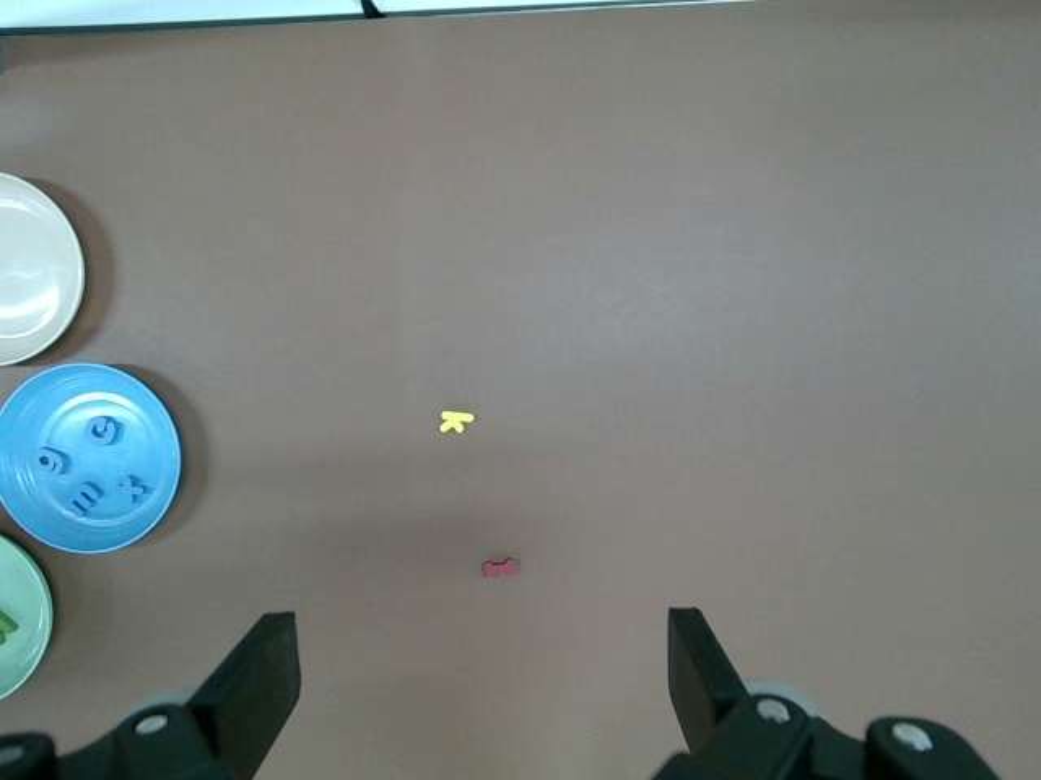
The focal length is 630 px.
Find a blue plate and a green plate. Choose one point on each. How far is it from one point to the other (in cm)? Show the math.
Blue plate: at (88, 437), depth ~ 66.2 cm
Green plate: at (26, 610), depth ~ 66.3 cm
Offset in the image plane ~ 19.5 cm
Depth offset = 66.3 - 66.2 = 0.1 cm
Straight-line distance = sqrt(offset in the image plane**2 + depth offset**2) = sqrt(19.5**2 + 0.1**2) = 19.5 cm
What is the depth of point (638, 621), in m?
0.67
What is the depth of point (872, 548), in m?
0.66
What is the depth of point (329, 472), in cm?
66.5
